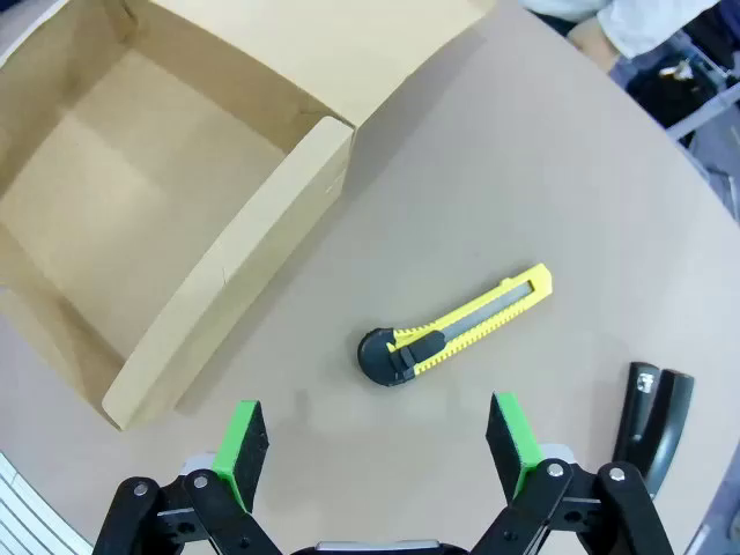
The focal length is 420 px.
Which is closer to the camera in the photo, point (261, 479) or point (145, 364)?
point (145, 364)

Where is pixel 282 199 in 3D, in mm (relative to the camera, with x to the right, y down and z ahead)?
(-40, -40, 183)

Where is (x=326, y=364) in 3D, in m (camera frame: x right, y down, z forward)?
(-0.027, 0.048, 0.258)

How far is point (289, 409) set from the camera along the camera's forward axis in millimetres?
250

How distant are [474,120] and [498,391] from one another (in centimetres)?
20.3

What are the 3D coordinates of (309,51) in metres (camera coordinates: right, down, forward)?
(-0.033, -0.129, 0.202)

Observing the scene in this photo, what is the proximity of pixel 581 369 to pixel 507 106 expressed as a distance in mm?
217

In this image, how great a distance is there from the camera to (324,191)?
9.08 inches

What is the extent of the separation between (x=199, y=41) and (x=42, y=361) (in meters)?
0.239

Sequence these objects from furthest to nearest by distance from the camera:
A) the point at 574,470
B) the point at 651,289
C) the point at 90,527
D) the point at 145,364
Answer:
the point at 651,289, the point at 90,527, the point at 145,364, the point at 574,470

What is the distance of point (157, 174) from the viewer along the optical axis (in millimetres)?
260

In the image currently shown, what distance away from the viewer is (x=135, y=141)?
261 mm

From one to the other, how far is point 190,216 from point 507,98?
0.263 meters

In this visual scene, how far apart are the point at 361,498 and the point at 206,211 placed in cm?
21.5

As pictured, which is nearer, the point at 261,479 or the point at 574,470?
the point at 574,470

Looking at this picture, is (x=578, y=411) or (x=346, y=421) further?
(x=578, y=411)

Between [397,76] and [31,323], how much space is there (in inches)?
9.31

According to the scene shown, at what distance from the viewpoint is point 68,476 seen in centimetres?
21.8

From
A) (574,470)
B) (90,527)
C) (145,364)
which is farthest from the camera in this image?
(90,527)

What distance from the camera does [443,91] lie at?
0.302 metres

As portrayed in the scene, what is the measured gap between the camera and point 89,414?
9.00 inches

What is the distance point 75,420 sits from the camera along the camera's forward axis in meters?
0.226

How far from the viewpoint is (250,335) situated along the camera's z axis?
254 millimetres
